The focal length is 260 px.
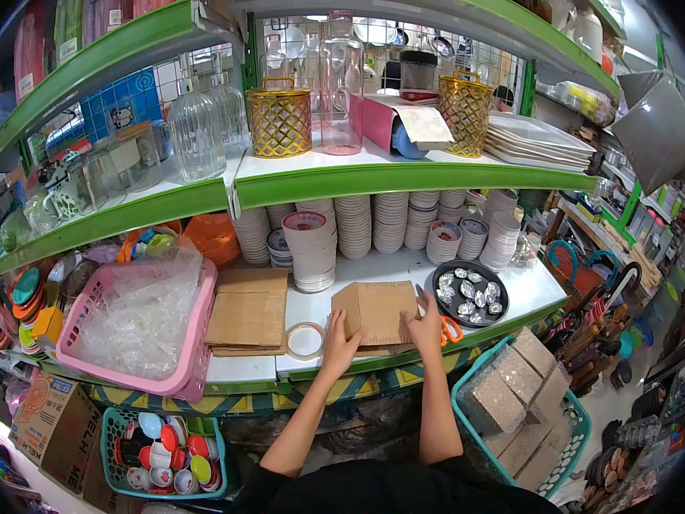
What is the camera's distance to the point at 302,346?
521 mm

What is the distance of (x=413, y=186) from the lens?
1.196 ft

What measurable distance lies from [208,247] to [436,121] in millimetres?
625

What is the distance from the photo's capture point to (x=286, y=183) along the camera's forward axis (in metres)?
0.33

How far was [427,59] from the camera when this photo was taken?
0.44 meters

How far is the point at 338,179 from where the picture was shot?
340 millimetres

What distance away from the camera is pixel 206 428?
1.925ft

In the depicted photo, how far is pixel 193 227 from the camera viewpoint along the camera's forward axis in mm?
661

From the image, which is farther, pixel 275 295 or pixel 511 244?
pixel 511 244

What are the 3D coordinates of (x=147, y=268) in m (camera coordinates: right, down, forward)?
(-0.456, 0.027, 0.491)

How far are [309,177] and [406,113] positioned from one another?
0.559ft

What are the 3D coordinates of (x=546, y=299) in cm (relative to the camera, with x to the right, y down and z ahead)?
(60.3, 12.7, 59.3)

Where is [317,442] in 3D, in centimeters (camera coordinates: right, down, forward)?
(-11.9, 95.1, 109.2)

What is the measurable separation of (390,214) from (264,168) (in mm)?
401

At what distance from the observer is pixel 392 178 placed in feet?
1.16

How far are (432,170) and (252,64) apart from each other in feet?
1.52

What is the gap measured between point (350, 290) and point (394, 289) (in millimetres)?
99

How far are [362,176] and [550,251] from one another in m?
0.89

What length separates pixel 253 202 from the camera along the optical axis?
0.34 metres
